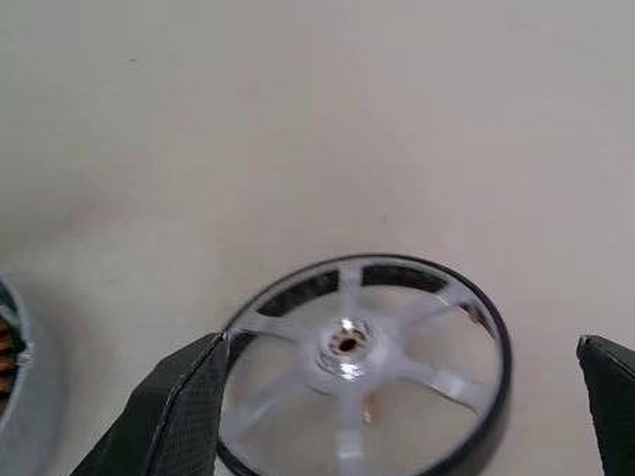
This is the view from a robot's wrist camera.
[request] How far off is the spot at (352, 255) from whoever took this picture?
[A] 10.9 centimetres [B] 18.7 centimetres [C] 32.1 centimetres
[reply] B
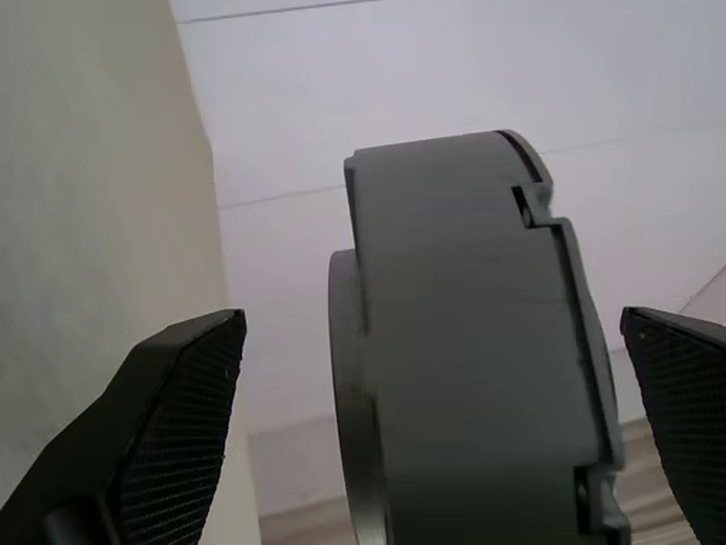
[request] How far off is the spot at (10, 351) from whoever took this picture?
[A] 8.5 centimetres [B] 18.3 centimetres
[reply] B
